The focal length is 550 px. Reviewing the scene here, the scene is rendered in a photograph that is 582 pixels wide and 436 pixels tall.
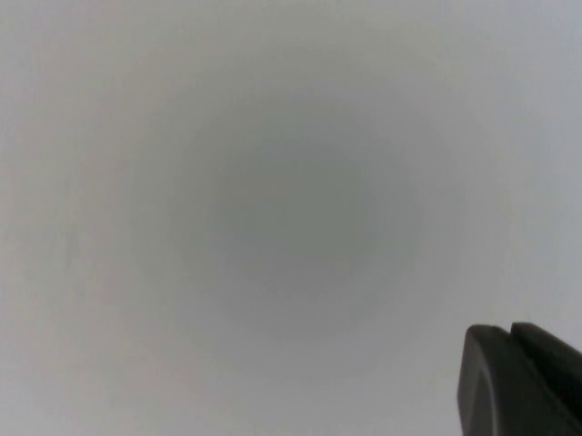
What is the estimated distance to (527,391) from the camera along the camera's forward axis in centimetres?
8.5

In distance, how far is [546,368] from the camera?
0.307 feet

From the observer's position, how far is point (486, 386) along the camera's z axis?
9.8 centimetres

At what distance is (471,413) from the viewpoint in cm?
10.9

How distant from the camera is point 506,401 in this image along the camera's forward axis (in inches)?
3.26

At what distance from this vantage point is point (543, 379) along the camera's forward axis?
0.295 ft
